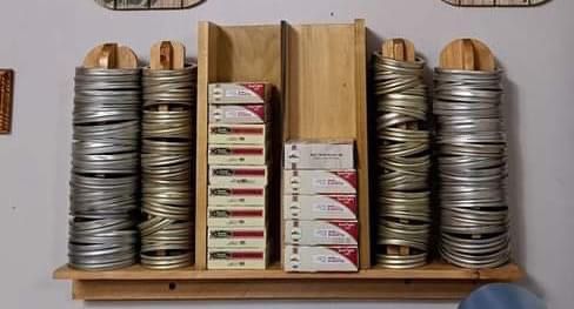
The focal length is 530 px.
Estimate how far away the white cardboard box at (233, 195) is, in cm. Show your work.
Endpoints: (208, 196), (266, 196)
Physical span ≈ 9.0 cm
Span in the image = 266 - 208 = 58 px
Depth = focal length · physical span / span in the image = 530 · 9.0 / 58 = 82.2 cm
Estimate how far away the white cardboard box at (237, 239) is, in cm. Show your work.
Endpoints: (207, 238), (266, 238)
Physical span ≈ 9.3 cm
Span in the image = 266 - 207 = 59 px
Depth = focal length · physical span / span in the image = 530 · 9.3 / 59 = 83.5 cm
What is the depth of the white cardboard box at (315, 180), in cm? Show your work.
Endpoints: (282, 182), (356, 182)
Physical span ≈ 11.3 cm
Span in the image = 356 - 282 = 74 px
Depth = focal length · physical span / span in the image = 530 · 11.3 / 74 = 80.9 cm
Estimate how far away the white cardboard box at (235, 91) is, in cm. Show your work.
Endpoints: (208, 92), (270, 92)
Physical span ≈ 9.7 cm
Span in the image = 270 - 208 = 62 px
Depth = focal length · physical span / span in the image = 530 · 9.7 / 62 = 82.9 cm
